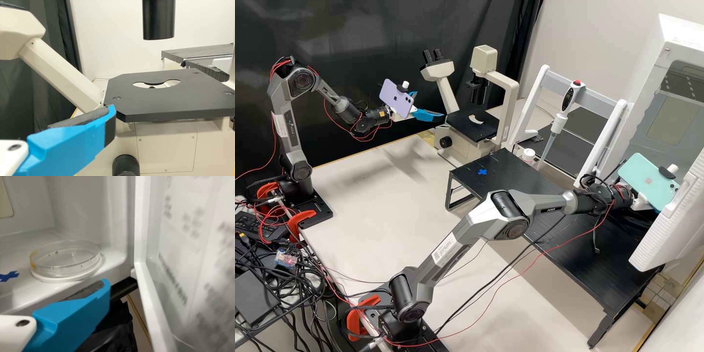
* **point column 119, row 201 depth:** 20.0 centimetres
* **depth of the dish at pixel column 65, row 259:** 23.7 centimetres
* **point column 51, row 229 camera range:** 36.9 centimetres
* **point column 22, row 235 depth:** 34.1 centimetres
* **point column 140, row 247 distance from lens:** 19.3 centimetres
* **3D distance between the dish at pixel column 65, row 259 and point column 119, row 201:** 10.9 centimetres
